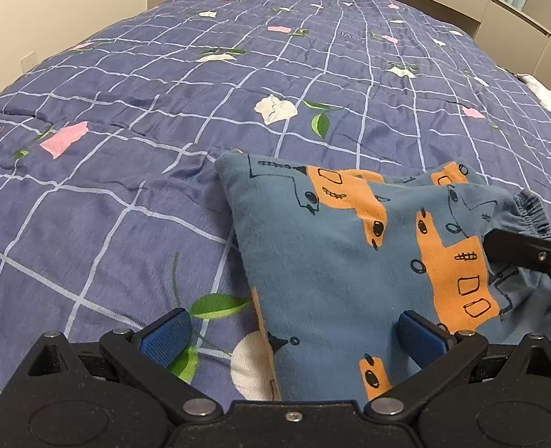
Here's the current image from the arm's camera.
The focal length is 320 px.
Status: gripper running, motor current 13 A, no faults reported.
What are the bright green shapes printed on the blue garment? The printed shapes are orange, not green.
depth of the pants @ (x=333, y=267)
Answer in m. Roughly 0.143 m from the viewpoint.
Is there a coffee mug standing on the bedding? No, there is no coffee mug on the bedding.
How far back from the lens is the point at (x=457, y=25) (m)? About 1.352 m.
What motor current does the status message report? The status message reports a motor current of 13 A.
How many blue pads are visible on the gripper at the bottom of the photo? Two blue pads.
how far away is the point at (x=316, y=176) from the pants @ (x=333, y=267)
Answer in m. It's about 0.063 m.
